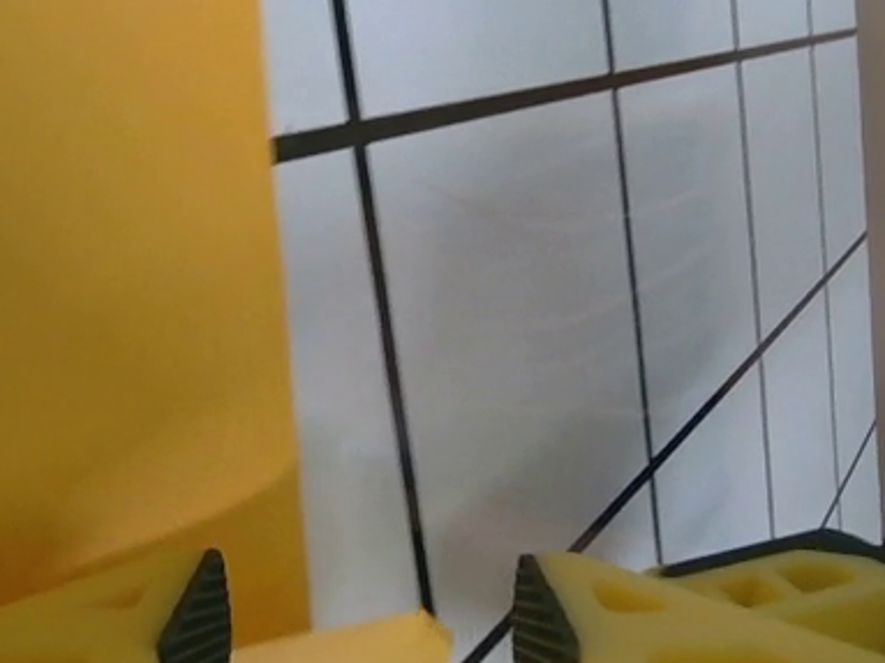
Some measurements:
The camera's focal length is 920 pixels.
Input: Let me know the depth of the glossy tile at [359, 553].
A) 76 mm
B) 145 mm
C) 40 mm
D) 21 mm
Output: B
Input: Work out how long the glossy tile at [359, 553] is.
A) 128 mm
B) 73 mm
C) 42 mm
Output: B
